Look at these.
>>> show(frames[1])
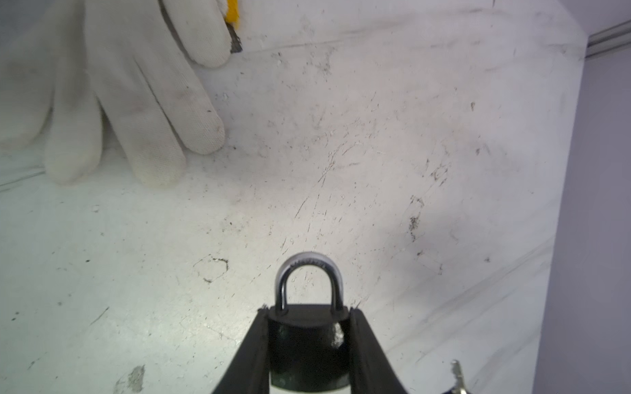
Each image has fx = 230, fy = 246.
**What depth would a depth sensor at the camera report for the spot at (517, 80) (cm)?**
33.9 cm or so.

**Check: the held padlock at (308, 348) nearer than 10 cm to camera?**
yes

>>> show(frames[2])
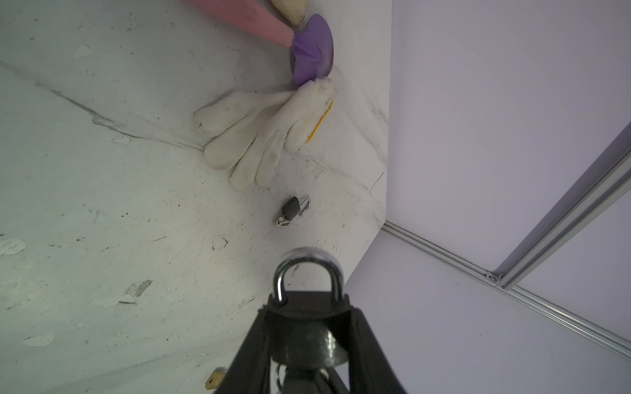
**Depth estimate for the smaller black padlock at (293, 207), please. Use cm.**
I'd say 36.6 cm.

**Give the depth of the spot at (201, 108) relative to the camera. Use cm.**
It's roughly 21.0 cm from the lens.

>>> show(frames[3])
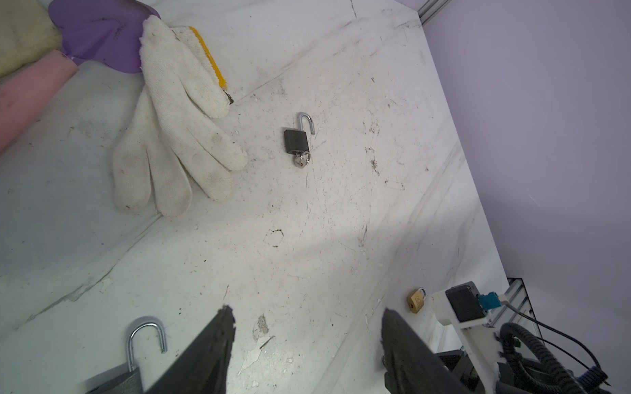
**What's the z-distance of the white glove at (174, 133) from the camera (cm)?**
Somewhere near 21.3 cm.

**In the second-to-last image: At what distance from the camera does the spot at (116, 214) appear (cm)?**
Roughly 18.9 cm from the viewpoint.

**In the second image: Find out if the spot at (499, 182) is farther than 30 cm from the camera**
yes

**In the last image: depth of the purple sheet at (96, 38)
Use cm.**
I'd say 19.0 cm.

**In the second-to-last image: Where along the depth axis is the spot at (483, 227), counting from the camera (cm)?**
It's roughly 63.1 cm from the lens.

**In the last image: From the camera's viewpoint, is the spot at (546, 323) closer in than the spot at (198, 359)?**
no

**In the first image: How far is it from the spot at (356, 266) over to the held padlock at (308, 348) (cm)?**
Best guess: 16.1 cm.

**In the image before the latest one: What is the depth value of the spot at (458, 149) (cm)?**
Somewhere near 52.0 cm.

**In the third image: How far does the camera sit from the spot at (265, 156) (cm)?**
Approximately 28.4 cm.

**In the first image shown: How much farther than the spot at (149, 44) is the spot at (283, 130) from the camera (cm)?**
Close to 5.4 cm.

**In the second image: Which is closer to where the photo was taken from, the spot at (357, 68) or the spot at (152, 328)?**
The spot at (152, 328), I think.

